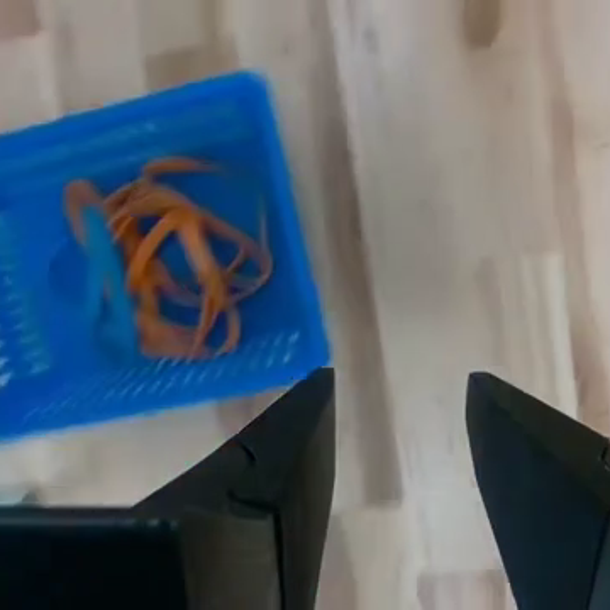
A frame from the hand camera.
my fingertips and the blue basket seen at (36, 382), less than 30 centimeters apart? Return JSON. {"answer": true}
